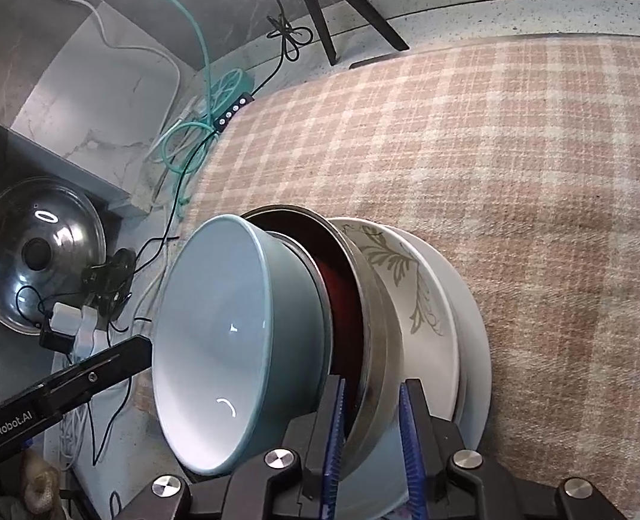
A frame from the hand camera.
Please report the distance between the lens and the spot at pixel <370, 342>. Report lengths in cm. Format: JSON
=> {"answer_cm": 11.9}
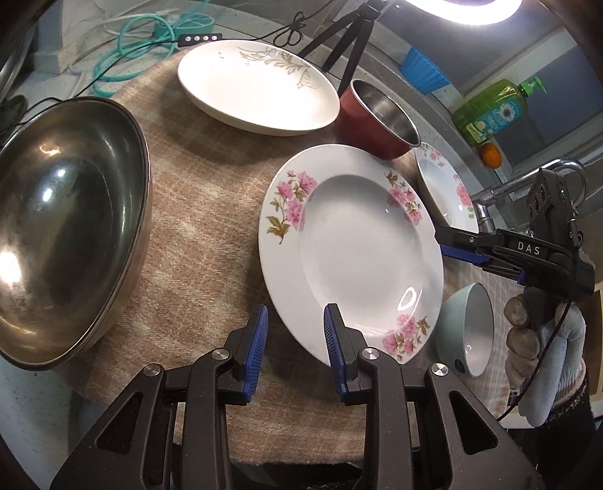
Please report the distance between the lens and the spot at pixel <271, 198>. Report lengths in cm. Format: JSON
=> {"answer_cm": 15.5}
